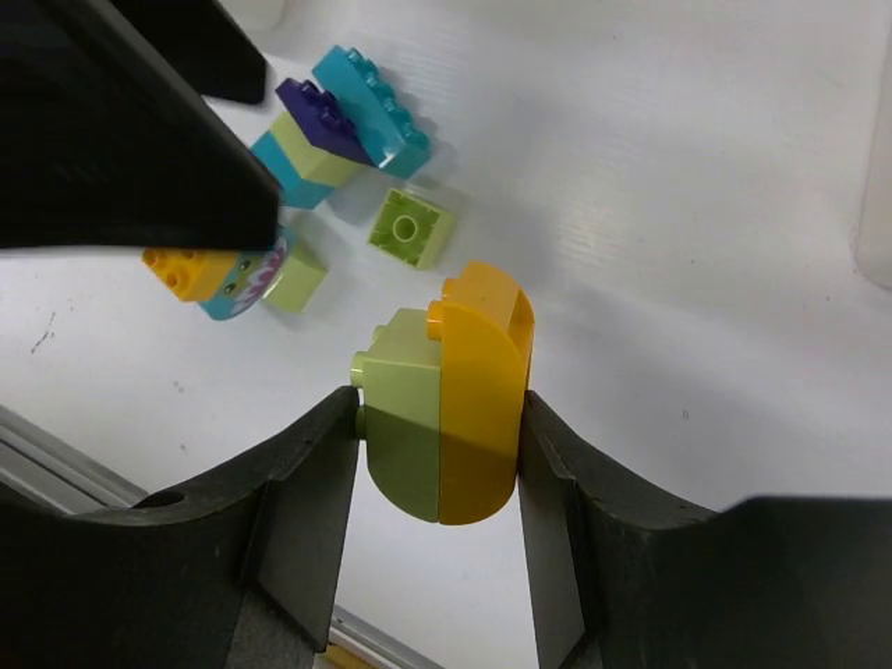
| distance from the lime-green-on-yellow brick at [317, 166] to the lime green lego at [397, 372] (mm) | 167 |
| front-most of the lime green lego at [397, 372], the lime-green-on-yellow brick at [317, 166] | lime green lego |
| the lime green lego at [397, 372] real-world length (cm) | 4.9 |
